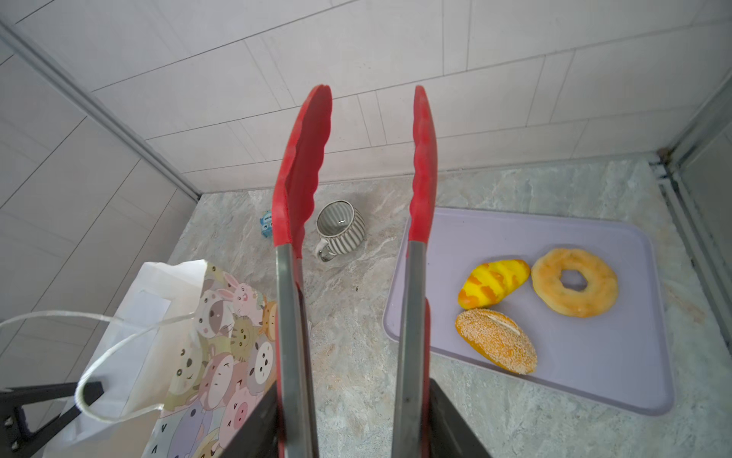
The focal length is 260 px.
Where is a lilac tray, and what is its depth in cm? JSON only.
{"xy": [603, 357], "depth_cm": 35.9}
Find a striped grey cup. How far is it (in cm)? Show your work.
Location: (347, 229)
Endpoints: (326, 205), (346, 253)
Apparent size = √((346 − 326)² + (253 − 205)²) = 52 px
Real size ≈ 10.6 cm
Depth = focal length × real size / apparent size = 260 × 10.6 / 52 = 53.0 cm
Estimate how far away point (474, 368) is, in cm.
40.0
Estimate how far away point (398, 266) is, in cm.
51.2
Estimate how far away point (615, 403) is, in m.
0.333
